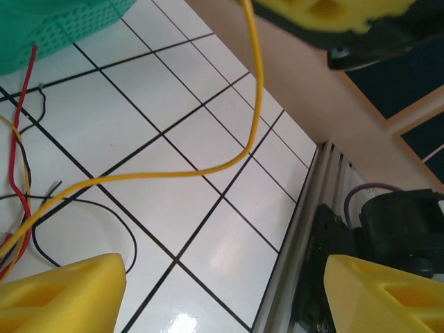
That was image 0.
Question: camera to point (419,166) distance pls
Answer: 556 millimetres

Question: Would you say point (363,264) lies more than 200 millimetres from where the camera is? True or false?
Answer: false

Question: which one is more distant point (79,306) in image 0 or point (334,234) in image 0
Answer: point (334,234) in image 0

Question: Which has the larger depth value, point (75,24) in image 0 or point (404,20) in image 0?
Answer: point (75,24) in image 0

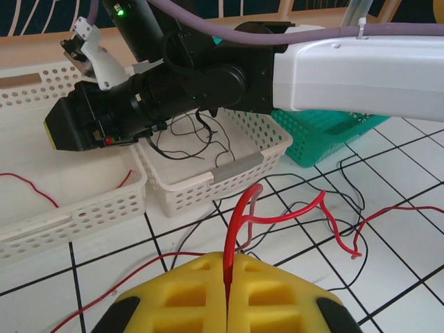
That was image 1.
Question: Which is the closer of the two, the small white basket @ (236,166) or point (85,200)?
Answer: point (85,200)

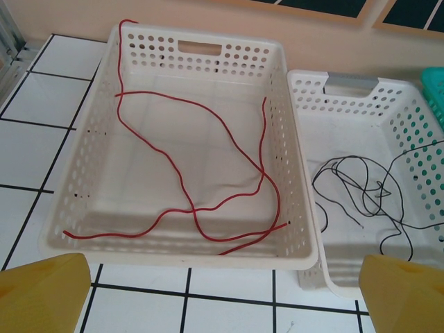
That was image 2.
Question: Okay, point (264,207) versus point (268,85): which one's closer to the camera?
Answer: point (264,207)

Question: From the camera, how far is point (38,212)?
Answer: 327 millimetres

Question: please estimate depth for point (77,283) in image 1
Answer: 318 millimetres

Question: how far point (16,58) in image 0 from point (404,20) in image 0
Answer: 266 millimetres

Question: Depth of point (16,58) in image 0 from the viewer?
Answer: 221 millimetres

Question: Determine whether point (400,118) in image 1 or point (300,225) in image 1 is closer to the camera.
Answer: point (300,225) in image 1

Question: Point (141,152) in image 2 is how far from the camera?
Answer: 385 millimetres

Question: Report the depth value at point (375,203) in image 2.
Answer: 378 millimetres

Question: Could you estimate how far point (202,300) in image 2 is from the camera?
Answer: 301 millimetres

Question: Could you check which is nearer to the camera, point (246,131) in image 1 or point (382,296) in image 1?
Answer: point (382,296) in image 1

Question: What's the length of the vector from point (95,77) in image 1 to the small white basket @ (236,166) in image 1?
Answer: 197 millimetres

